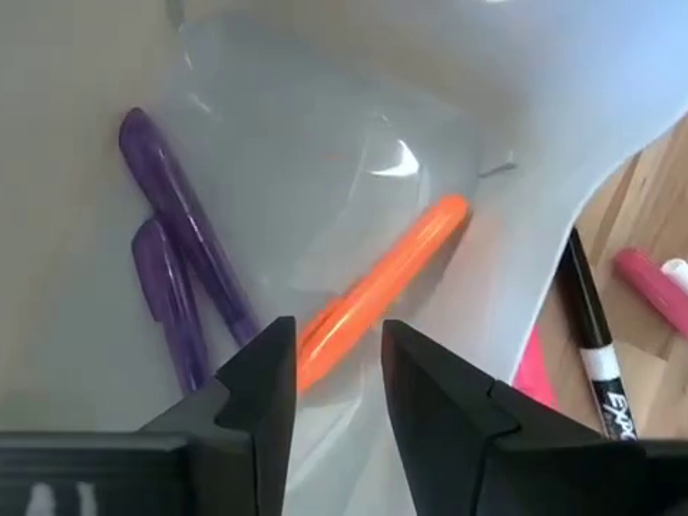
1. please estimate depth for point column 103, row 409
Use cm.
14.0
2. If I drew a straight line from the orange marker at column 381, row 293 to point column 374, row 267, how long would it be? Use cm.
0.9
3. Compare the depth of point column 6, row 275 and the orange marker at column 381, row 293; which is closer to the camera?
point column 6, row 275
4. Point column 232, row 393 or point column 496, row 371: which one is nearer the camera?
point column 232, row 393
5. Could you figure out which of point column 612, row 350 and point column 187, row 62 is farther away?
point column 612, row 350
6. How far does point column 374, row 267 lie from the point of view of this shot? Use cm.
16.0
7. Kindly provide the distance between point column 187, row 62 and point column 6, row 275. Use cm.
8.6
